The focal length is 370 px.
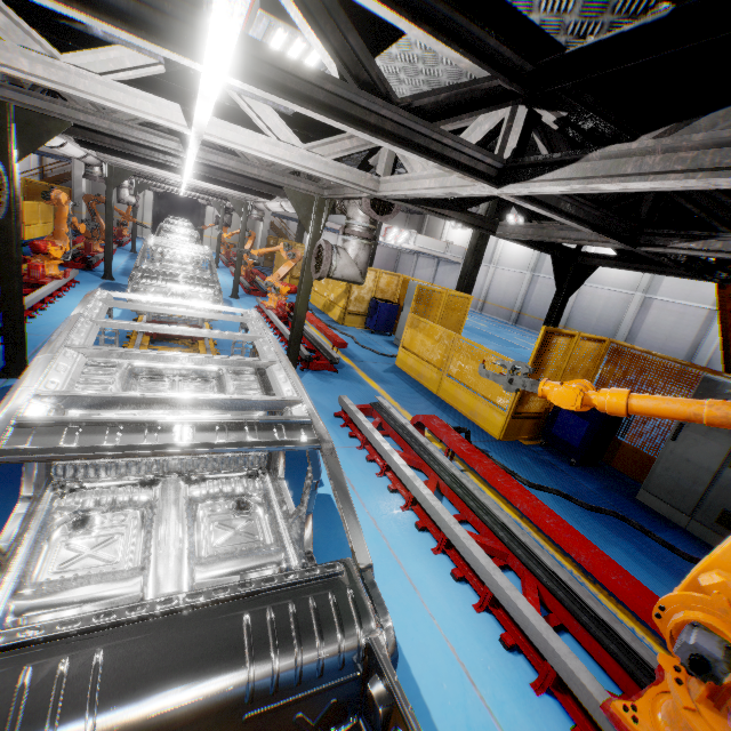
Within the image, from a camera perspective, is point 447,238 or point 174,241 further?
point 447,238

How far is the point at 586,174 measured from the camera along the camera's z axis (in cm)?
216

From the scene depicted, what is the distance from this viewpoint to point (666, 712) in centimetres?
226

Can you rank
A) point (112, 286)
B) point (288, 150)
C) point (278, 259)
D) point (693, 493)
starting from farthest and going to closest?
point (278, 259) → point (112, 286) → point (693, 493) → point (288, 150)

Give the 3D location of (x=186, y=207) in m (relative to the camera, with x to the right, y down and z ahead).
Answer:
(-16.46, -14.57, 33.66)

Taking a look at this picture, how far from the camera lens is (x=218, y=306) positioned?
4148 mm

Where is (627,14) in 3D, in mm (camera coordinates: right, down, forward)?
(1362, -1825, 1899)

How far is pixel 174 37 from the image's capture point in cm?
170

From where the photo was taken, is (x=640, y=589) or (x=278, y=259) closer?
(x=640, y=589)

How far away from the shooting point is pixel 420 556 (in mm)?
3699

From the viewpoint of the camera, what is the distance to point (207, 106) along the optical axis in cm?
241

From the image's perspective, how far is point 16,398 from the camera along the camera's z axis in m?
1.53

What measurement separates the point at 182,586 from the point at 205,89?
3.03m

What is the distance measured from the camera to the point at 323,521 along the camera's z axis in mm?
3852

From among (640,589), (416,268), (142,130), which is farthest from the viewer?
(416,268)

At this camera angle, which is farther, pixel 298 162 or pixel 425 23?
pixel 298 162

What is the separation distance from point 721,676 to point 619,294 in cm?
2514

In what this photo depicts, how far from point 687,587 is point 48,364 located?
12.8 feet

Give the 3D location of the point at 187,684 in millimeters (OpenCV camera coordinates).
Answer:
(-599, 1077, 1233)

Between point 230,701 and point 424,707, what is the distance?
182 cm

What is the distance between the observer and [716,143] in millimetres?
1627

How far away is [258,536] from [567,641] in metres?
2.81

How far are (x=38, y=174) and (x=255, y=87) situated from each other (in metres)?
39.1
